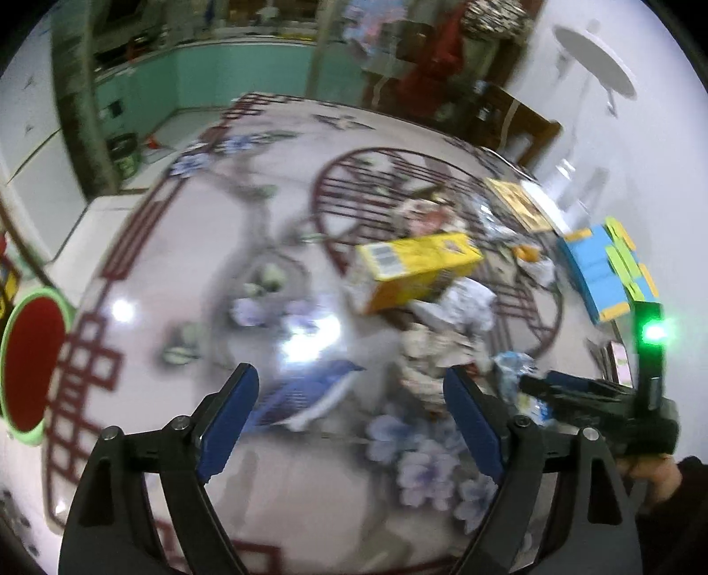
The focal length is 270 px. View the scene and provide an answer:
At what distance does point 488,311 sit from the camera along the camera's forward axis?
0.782 feet

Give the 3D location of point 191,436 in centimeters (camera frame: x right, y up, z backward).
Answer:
(-4.9, -4.5, -6.5)

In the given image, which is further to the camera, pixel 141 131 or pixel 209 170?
pixel 141 131

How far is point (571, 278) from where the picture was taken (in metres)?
0.402

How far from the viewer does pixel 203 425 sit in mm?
69

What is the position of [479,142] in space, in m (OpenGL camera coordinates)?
(0.523, 0.594, -0.875)

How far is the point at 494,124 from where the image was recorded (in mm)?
793

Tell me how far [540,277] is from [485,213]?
13.6cm

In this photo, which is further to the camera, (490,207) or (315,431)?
(490,207)

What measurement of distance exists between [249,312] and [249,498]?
0.516 feet

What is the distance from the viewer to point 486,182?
1.623 ft

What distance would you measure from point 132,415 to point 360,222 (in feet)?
1.044

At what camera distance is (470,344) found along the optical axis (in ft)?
0.644

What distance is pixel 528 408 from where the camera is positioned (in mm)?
223

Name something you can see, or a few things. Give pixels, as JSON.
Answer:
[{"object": "red bin", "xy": [30, 359]}]

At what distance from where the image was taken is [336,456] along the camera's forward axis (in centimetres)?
18.0

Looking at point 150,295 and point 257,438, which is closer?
point 257,438

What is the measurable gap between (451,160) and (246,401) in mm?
606
